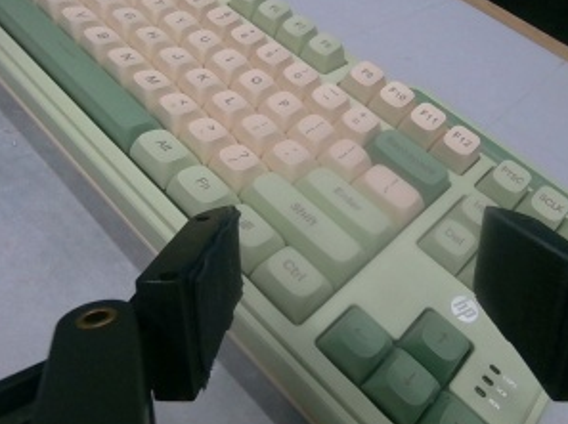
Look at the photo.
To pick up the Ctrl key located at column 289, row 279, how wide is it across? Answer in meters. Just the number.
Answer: 0.022
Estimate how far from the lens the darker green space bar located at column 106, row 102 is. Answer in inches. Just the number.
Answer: 6.4
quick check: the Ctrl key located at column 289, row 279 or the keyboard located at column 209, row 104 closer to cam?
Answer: Ctrl key
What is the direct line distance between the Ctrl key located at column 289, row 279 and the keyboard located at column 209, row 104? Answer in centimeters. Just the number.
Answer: 9.0
